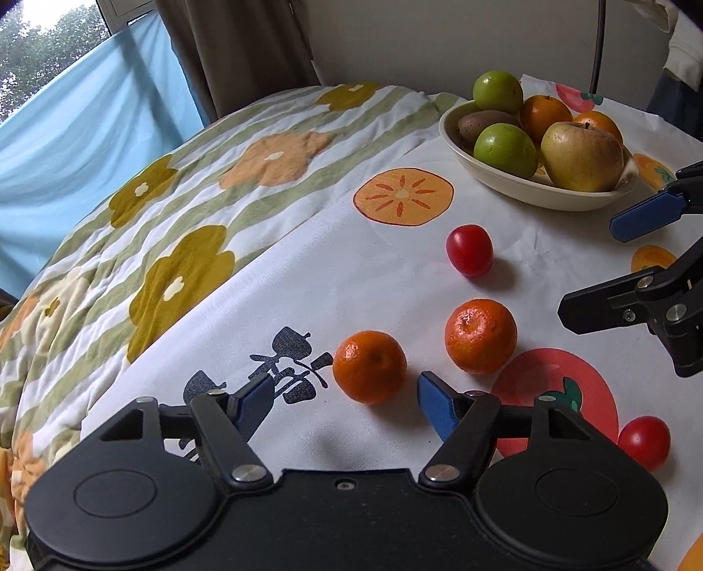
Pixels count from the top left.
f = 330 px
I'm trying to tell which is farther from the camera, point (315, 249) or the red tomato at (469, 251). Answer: Point (315, 249)
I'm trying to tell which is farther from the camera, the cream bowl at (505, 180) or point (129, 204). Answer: Point (129, 204)
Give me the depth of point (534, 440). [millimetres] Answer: Roughly 68 millimetres
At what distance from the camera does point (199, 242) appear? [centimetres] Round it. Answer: Roughly 58 centimetres
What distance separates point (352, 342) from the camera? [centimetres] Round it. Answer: Roughly 16 centimetres
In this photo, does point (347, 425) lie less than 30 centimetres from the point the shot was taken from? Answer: Yes
